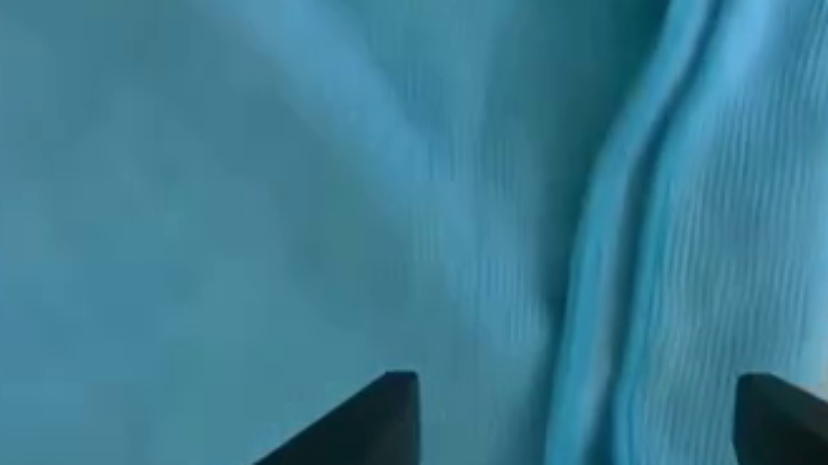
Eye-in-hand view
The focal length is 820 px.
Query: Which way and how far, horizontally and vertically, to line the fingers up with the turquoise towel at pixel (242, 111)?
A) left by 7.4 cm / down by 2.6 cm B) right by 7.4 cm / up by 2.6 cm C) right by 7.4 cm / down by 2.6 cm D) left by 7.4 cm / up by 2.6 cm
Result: D
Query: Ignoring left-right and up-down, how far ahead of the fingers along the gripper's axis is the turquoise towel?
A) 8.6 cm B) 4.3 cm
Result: A
